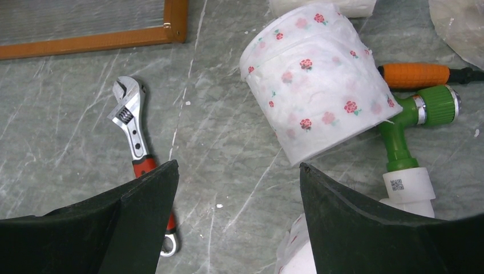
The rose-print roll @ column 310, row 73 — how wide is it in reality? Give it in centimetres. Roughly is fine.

Roughly 11cm.

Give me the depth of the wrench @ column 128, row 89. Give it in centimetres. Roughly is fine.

Roughly 35cm.

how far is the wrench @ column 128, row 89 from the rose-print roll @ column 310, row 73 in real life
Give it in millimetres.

Roughly 265mm.

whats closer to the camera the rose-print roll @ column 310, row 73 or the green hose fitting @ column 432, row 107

The rose-print roll.

